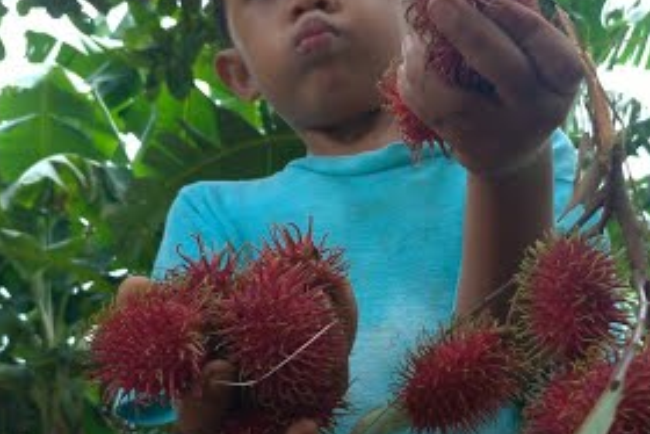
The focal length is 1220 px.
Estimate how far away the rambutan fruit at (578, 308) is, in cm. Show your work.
Edges: (571, 234), (570, 364)
Real size ≈ 4.4 cm
Apparent size = √((571 − 570)² + (364 − 234)²) = 130 px
Depth = focal length × real size ÷ apparent size = 1220 × 4.4 ÷ 130 = 41.3 cm
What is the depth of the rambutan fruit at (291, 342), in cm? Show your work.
Edges: (288, 240), (288, 421)
Real size ≈ 6.2 cm
Apparent size = 421 − 240 = 181 px
Depth = focal length × real size ÷ apparent size = 1220 × 6.2 ÷ 181 = 41.8 cm
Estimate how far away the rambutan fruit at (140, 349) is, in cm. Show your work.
Edges: (143, 279), (143, 405)
Real size ≈ 4.4 cm
Apparent size = 405 − 279 = 126 px
Depth = focal length × real size ÷ apparent size = 1220 × 4.4 ÷ 126 = 42.6 cm
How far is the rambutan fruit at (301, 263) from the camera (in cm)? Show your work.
Edges: (260, 252), (352, 295)
Real size ≈ 3.7 cm
Apparent size = √((352 − 260)² + (295 − 252)²) = 102 px
Depth = focal length × real size ÷ apparent size = 1220 × 3.7 ÷ 102 = 44.3 cm
